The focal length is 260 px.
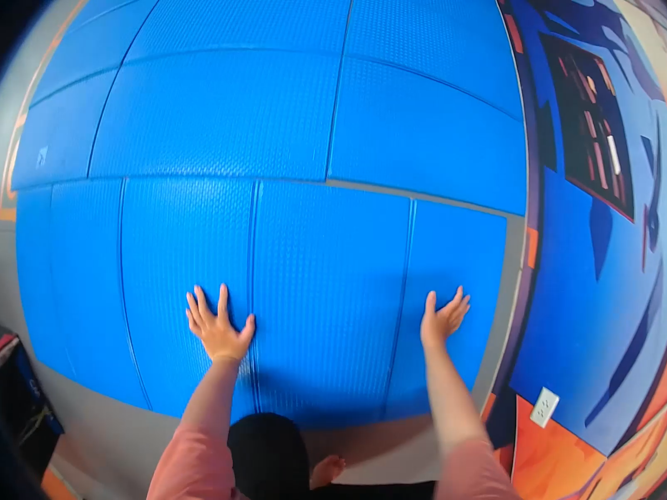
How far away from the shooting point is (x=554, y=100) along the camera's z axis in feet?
1.542

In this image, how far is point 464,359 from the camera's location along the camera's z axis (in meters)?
0.615

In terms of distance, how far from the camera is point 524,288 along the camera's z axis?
0.640 m

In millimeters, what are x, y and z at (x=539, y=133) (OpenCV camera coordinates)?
(647, -380, 555)

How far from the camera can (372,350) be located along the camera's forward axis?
0.578 m

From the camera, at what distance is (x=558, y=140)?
482mm

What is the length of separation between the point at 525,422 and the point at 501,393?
0.517 ft

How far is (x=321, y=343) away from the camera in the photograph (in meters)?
0.552

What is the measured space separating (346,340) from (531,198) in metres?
0.710

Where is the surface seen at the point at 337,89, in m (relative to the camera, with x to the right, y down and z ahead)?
(0.002, -0.362, 0.499)

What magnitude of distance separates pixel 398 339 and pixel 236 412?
454 millimetres

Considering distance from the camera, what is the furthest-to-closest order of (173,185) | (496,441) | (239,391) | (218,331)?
(173,185), (496,441), (239,391), (218,331)

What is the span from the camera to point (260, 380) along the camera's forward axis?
54.2cm

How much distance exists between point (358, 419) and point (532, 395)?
54.8 cm

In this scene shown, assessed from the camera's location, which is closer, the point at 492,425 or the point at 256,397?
the point at 256,397

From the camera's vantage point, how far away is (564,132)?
0.458 metres

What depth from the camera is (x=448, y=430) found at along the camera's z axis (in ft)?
1.059

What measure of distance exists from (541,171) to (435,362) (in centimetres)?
65.6

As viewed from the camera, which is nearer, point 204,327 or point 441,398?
point 441,398

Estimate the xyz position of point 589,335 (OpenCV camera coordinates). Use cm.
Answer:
(64.1, 21.9, 37.0)

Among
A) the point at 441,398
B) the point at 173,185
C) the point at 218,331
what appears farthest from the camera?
the point at 173,185

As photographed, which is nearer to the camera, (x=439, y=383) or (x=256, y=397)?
(x=439, y=383)

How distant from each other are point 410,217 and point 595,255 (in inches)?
20.21
